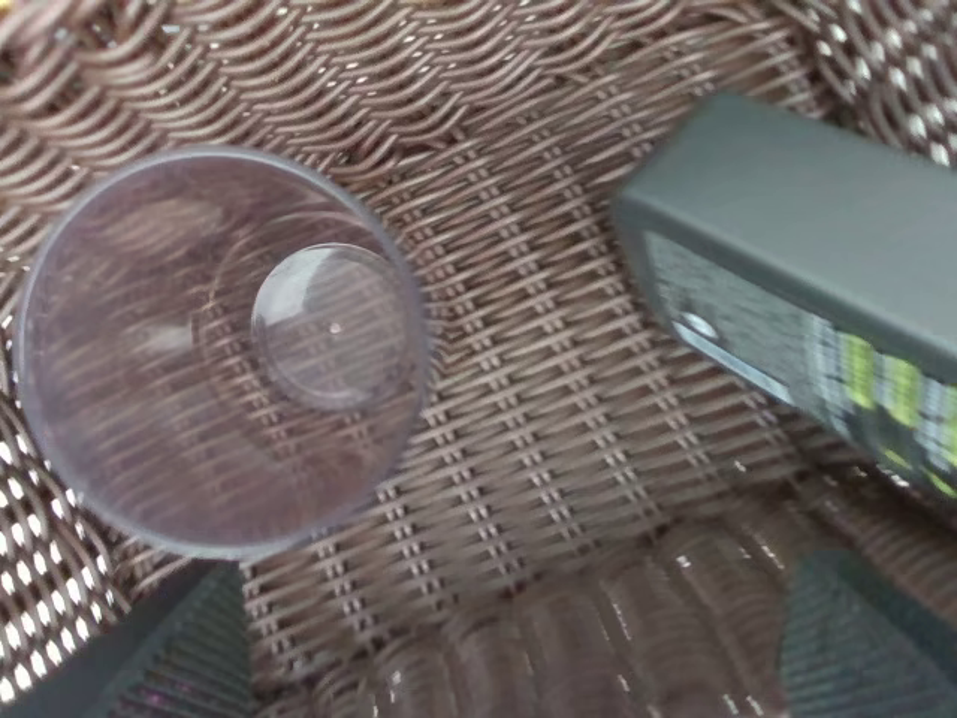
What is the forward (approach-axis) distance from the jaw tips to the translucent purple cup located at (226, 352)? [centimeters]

12.4 cm.

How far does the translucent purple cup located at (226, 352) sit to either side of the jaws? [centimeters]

7.2 cm left.

